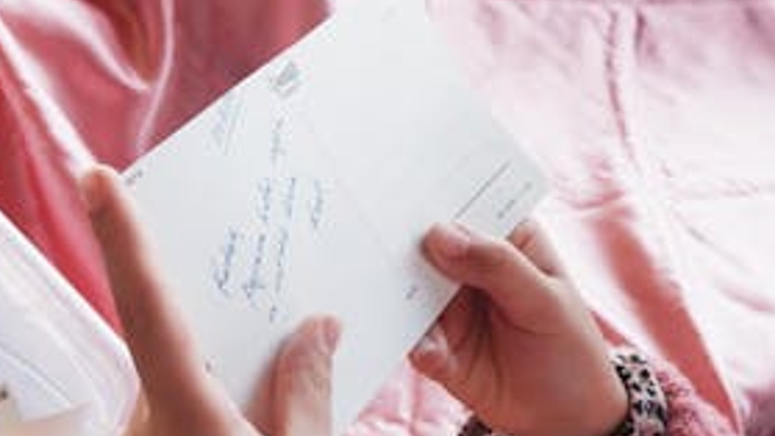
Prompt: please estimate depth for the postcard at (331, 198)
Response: 569 mm

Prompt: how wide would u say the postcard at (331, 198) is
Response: 99 mm

